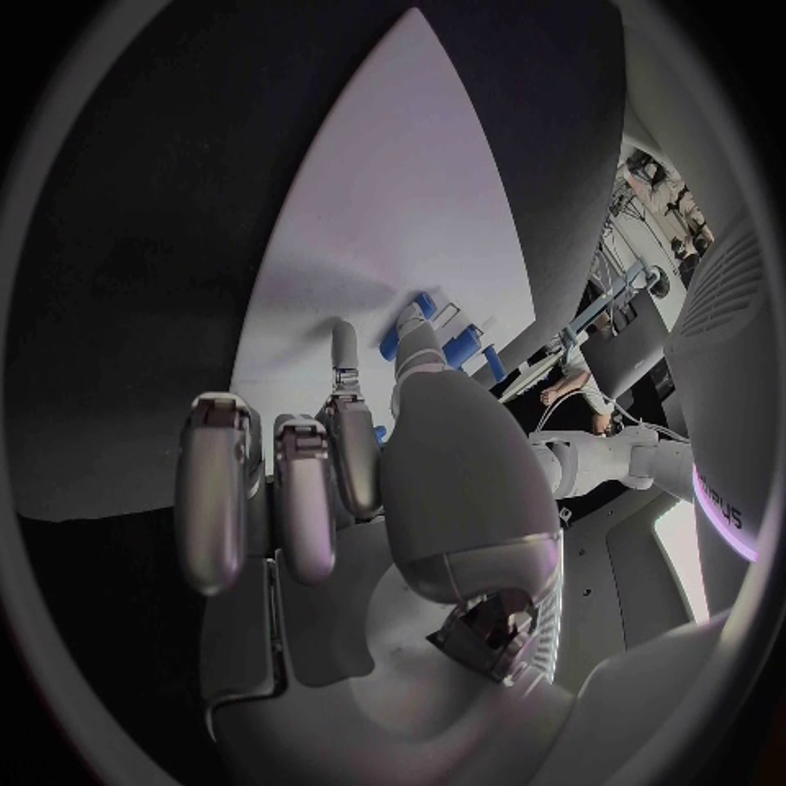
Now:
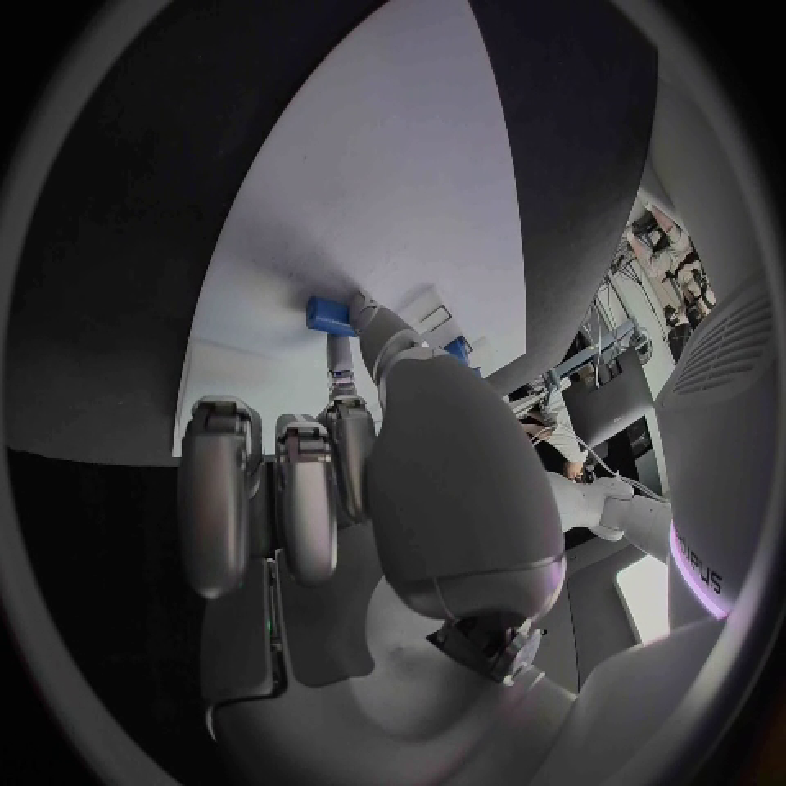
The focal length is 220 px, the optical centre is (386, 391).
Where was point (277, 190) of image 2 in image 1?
[299, 246]
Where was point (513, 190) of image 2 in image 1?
[500, 186]
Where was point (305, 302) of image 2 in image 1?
[332, 329]
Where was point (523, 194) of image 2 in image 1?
[509, 186]
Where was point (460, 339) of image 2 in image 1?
[471, 327]
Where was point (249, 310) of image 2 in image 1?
[284, 347]
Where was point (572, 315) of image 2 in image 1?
[576, 273]
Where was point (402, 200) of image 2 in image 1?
[404, 226]
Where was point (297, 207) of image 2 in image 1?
[317, 255]
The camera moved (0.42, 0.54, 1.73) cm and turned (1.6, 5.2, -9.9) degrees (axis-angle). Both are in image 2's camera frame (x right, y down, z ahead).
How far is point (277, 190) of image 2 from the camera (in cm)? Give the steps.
Same point in image 1: (299, 246)
Lens distortion: too large to triangulate
Depth by eye ≈ 6.0 cm
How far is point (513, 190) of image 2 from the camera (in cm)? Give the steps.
Same point in image 1: (500, 186)
Lens distortion: too large to triangulate
Depth by eye ≈ 8.4 cm
